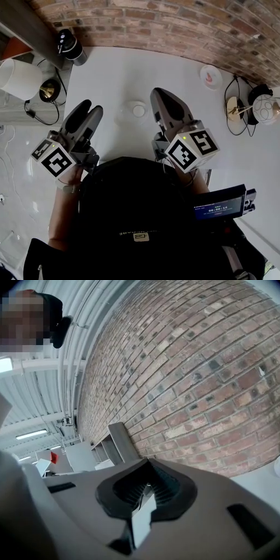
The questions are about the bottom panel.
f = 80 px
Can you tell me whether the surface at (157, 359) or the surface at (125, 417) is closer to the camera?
surface at (157, 359)
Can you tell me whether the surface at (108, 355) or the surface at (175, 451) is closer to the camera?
surface at (175, 451)
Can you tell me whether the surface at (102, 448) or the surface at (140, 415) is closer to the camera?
surface at (140, 415)
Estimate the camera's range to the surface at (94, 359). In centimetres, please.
87.1
